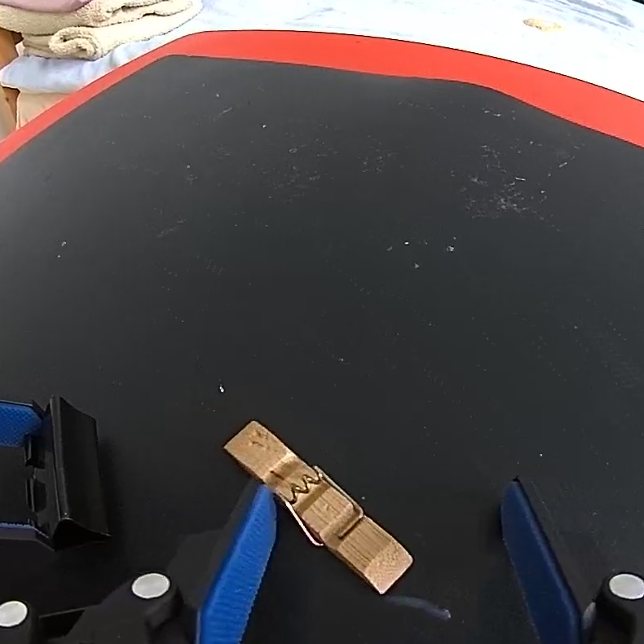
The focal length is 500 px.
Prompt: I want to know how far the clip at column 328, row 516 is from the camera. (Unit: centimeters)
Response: 11.6

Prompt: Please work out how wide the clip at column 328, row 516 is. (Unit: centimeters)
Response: 1.3

